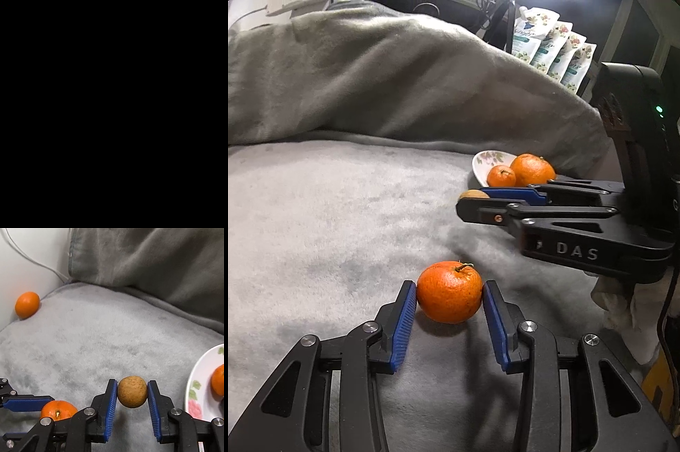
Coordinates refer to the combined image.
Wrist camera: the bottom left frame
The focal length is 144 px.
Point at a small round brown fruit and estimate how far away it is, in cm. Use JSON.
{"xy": [132, 392], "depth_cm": 11.0}
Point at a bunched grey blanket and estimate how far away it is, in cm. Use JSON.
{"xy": [176, 259], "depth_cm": 19.9}
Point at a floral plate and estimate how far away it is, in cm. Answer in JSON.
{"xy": [204, 364], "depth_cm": 15.4}
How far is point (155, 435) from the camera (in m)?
0.073
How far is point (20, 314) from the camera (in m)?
0.284
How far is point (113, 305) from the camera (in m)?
0.287
